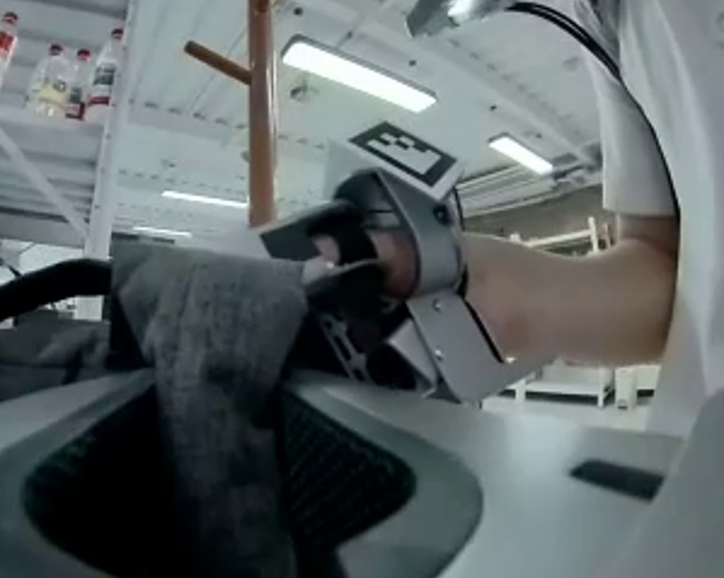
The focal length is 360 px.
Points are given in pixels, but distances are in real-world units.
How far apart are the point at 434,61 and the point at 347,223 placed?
2631 mm

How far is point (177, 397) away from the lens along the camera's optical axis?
94 mm

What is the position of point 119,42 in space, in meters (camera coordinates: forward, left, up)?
(0.448, 0.401, 0.437)

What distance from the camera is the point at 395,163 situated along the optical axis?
198 mm

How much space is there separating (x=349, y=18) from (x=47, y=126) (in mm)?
1923

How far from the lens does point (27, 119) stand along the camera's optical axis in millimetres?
363

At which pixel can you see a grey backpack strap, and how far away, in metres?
(226, 412), 0.100 metres

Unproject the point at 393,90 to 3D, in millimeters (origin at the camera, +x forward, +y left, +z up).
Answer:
(2262, -276, 1266)

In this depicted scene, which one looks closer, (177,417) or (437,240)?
(177,417)

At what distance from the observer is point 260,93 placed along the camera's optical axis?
35.9 centimetres

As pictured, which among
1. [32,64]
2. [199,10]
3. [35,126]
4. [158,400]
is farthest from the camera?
[199,10]

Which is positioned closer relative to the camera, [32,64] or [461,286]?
[461,286]

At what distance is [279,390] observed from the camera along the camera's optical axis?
107 mm

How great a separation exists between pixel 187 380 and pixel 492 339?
0.150 meters

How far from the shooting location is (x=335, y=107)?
114.68 inches

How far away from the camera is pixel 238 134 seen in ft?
10.321

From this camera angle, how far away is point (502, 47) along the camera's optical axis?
7.767ft

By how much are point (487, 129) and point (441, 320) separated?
3.816 meters
